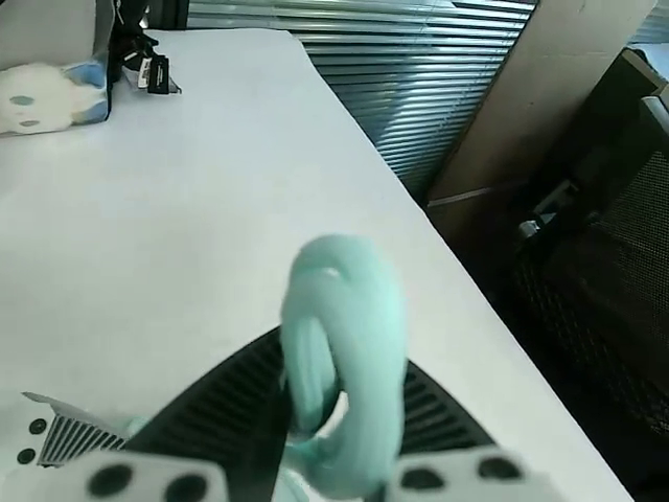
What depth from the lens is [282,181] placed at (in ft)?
1.77

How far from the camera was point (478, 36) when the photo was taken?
98.7 cm

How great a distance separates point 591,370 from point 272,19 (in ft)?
2.62

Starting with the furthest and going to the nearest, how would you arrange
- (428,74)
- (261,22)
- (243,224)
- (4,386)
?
(428,74) → (261,22) → (243,224) → (4,386)

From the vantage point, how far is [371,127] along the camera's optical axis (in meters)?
1.06

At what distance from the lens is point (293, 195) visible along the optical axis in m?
0.53

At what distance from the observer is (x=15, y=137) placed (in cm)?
45.0

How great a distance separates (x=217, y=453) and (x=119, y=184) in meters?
0.44

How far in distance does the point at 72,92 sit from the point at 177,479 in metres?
0.47

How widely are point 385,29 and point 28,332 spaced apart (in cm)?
74.5

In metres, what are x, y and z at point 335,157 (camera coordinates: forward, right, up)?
(0.597, -0.012, 0.119)

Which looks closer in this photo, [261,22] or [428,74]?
[261,22]

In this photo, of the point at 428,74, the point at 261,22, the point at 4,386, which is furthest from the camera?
the point at 428,74

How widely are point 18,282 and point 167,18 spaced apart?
406mm

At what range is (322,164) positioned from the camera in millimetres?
580

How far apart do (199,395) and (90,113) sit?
46.2cm

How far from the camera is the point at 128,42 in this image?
0.45 metres

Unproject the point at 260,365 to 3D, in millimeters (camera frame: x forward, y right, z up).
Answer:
(108, -19, -26)

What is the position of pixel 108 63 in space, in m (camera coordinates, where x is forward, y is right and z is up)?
(0.440, -0.220, 0.175)

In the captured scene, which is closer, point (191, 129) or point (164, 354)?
point (164, 354)

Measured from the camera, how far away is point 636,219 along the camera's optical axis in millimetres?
740

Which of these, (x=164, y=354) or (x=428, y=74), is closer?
(x=164, y=354)

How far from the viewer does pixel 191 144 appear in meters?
0.52
